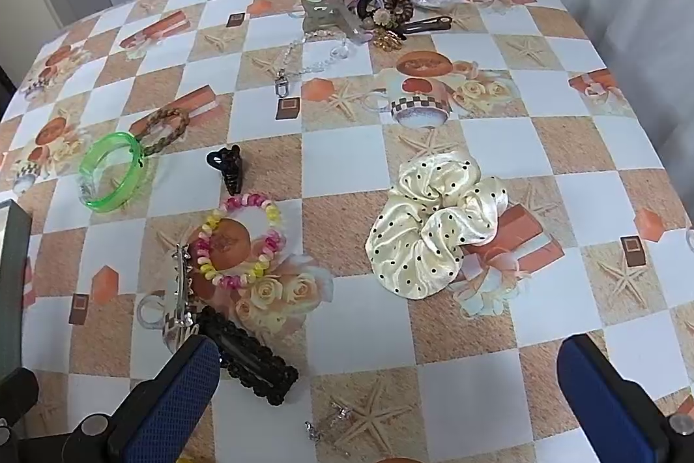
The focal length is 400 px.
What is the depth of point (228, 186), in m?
0.29
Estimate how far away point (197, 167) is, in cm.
30.5
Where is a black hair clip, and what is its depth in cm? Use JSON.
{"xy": [247, 360], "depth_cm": 22.7}
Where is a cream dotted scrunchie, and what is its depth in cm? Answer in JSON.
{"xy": [446, 201], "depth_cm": 25.2}
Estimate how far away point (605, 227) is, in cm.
28.1
